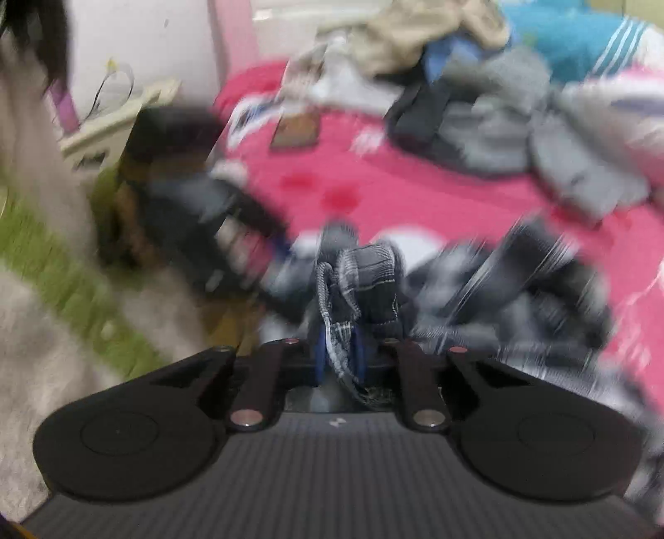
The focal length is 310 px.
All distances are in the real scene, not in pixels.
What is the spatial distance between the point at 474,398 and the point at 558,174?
0.414 meters

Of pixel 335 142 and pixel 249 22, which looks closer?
pixel 335 142

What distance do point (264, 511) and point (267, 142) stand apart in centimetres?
54.5

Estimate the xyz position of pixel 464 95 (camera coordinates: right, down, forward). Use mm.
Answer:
(220, -282, 452)

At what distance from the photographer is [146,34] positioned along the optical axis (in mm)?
732

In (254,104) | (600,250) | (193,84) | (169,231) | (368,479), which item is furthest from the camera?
(193,84)

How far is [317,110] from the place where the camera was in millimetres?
581

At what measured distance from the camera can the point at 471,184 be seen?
1.299 feet

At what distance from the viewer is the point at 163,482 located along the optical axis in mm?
35

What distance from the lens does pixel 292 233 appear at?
348mm

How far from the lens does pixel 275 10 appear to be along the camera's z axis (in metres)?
0.785

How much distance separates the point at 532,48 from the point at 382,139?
0.436 meters

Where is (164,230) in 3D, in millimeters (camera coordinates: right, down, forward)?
(-128, -21, 204)

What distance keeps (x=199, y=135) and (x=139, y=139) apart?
5.2 centimetres

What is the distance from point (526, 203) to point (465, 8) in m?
0.429

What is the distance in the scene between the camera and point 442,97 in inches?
17.87

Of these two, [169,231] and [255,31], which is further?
[255,31]

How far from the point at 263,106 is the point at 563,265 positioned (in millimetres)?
653

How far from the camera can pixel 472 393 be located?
63 mm

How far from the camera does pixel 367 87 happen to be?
1.725ft

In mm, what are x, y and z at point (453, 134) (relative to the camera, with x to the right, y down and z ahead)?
(185, -198, 441)

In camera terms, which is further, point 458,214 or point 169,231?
point 458,214

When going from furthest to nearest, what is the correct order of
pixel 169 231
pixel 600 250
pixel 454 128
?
pixel 454 128, pixel 600 250, pixel 169 231
